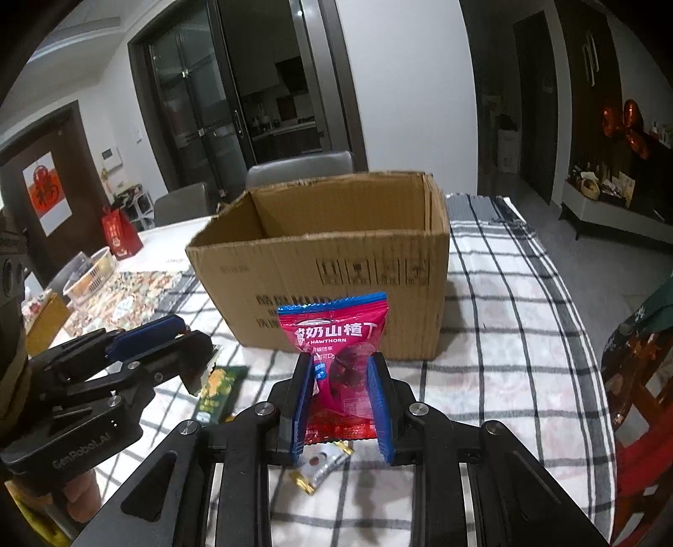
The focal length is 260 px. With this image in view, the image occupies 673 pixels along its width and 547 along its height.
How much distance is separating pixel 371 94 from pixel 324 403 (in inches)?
53.06

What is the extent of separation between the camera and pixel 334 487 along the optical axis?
17.5 centimetres

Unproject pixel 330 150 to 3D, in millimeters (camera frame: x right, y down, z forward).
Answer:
(-63, -884, 1478)

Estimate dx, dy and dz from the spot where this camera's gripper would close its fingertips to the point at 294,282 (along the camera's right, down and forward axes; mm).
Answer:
(-38, -43, 79)

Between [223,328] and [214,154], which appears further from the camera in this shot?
[214,154]

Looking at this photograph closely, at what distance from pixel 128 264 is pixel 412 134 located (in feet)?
4.437

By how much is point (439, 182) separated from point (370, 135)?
0.439 metres

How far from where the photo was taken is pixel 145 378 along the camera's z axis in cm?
8.7

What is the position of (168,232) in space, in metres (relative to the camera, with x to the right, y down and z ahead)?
(-0.629, -0.211, 0.786)

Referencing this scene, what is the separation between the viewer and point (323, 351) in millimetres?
121

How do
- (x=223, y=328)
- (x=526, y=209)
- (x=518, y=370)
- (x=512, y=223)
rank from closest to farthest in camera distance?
(x=518, y=370) → (x=223, y=328) → (x=512, y=223) → (x=526, y=209)

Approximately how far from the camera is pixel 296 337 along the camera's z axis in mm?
129

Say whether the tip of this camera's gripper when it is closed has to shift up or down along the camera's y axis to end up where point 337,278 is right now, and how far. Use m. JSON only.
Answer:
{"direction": "up", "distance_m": 0.045}

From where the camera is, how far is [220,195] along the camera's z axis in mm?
1718

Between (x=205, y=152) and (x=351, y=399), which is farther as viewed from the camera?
(x=205, y=152)

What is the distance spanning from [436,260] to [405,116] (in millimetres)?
1228

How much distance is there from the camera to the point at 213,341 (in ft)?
1.089

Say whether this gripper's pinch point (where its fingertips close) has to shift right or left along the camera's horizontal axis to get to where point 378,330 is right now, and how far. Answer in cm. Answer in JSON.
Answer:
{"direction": "right", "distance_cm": 1.8}

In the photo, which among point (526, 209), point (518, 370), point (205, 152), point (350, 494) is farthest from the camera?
point (526, 209)

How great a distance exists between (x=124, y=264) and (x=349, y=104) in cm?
122.2

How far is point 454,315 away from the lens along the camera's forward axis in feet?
0.959

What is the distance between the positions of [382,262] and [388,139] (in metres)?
1.240

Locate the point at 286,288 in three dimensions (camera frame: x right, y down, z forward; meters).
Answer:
(-0.046, -0.001, 0.216)

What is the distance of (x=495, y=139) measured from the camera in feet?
8.024

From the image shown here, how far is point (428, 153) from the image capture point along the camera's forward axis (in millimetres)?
1140

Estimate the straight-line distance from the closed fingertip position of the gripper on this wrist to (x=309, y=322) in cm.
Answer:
2.6

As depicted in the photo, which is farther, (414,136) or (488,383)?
(414,136)
